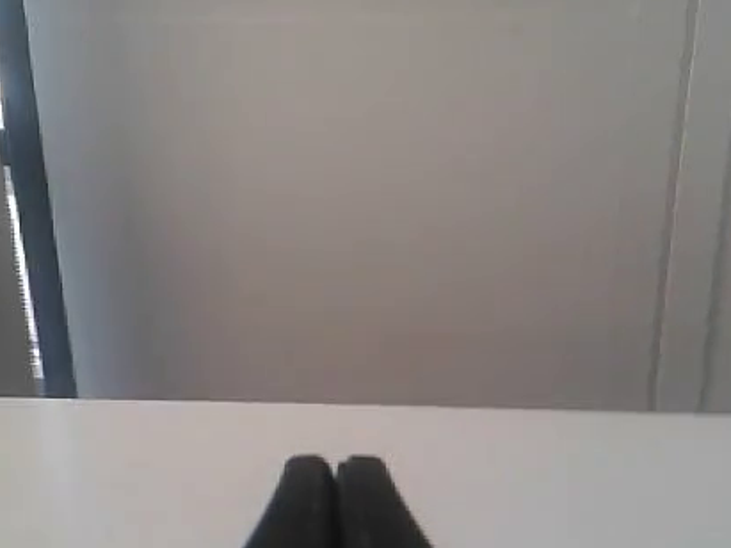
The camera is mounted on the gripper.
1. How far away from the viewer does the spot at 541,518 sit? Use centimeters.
60.1
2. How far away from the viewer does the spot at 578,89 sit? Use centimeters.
97.3
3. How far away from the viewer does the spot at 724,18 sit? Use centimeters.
93.4
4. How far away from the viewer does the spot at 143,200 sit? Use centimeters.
104.8
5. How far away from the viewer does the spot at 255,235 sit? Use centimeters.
104.6
